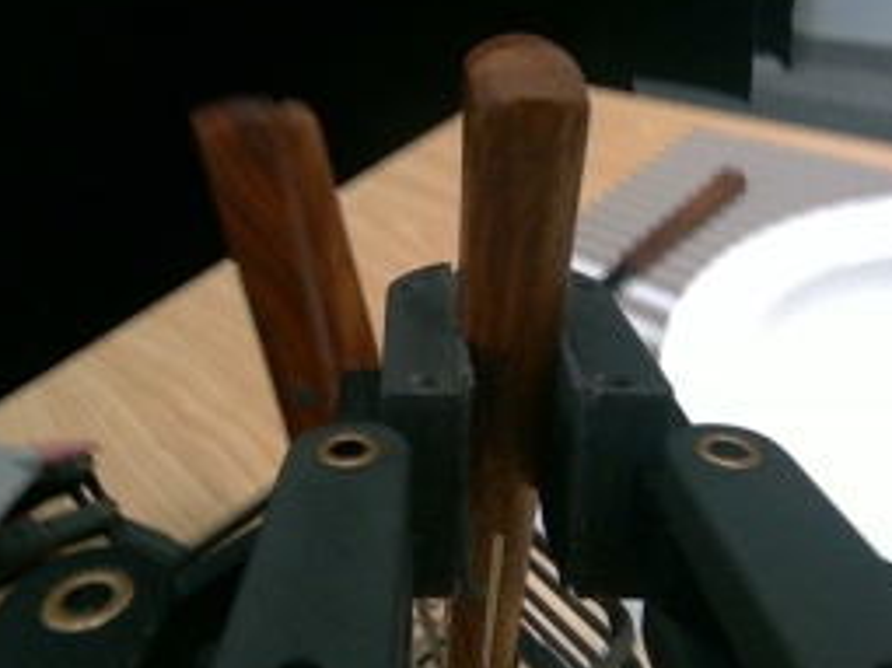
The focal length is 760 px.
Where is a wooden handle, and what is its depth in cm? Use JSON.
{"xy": [264, 155], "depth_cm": 15.2}
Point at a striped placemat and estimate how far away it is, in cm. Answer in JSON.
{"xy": [799, 183], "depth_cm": 44.3}
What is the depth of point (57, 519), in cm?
28.5
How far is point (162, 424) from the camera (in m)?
0.426
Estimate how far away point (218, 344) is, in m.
0.474
